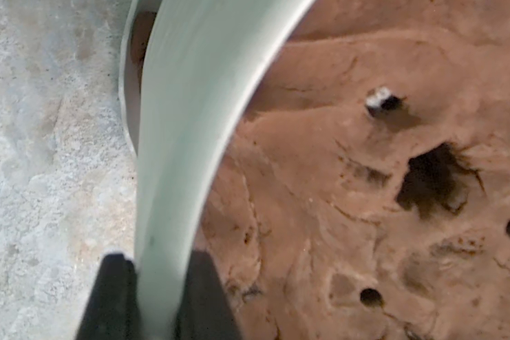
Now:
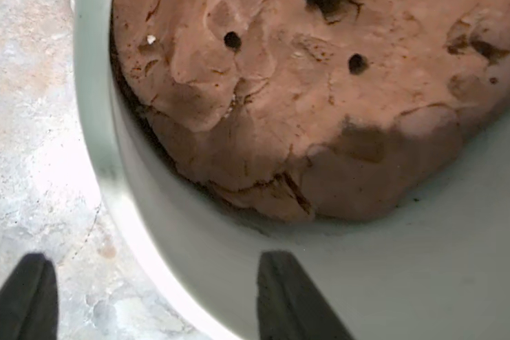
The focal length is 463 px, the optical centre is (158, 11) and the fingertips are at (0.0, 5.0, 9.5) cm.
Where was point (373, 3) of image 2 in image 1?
[490, 164]
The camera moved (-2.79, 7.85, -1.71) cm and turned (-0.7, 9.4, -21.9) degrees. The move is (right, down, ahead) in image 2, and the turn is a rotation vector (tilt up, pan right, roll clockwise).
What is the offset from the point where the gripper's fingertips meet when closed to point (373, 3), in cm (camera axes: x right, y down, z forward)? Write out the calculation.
Match in image 1: (490, 164)
Lens distortion: small
Corrected for the turn = (490, 164) rotated by (0.7, -9.4, 21.9) degrees = (317, 235)
Parallax in y = 235 - 3 = 232 px
Pixels from centre = 235 - 11 = 224 px
Depth = (focal length * move down - pixels from centre * move ahead) / parallax = (463 * 7.85 - 224 * (-1.71)) / 232 = (3634.55 - (-383.04)) / 232 = 4017.59 / 232 = 17.3 cm
Right of the camera = (x - centre x) * depth / focal length = (373 - 158) * 17.3 / 463 = 8.0 cm
Down from the camera = (y - centre y) * depth / focal length = (3 - 11) * 17.3 / 463 = -0.3 cm
From the fingertips = (right, down, depth) - fingertips = (8.0, -0.3, 17.3) - (0.0, 5.0, 9.5) = (8.0, -5.3, 7.8) cm
Between the fingers? no
